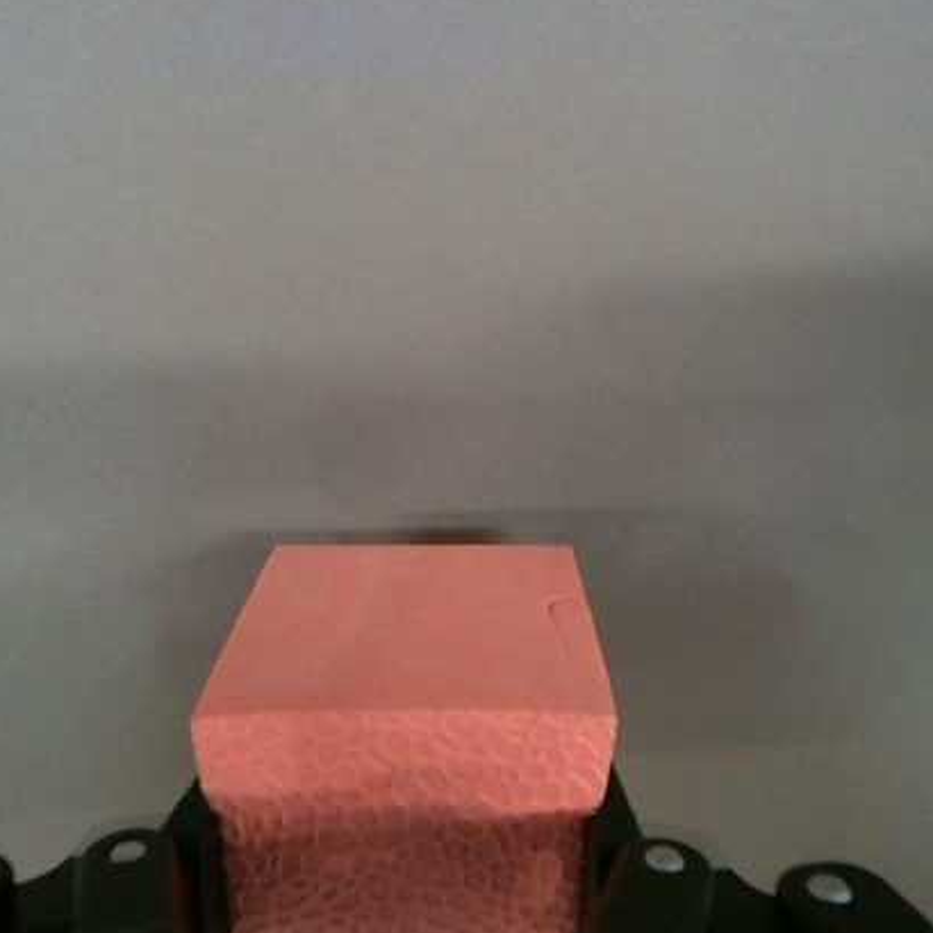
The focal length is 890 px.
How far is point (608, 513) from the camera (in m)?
0.220
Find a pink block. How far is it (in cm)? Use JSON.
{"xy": [406, 715], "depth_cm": 12.2}
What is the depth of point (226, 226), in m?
0.191
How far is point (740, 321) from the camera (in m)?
0.205
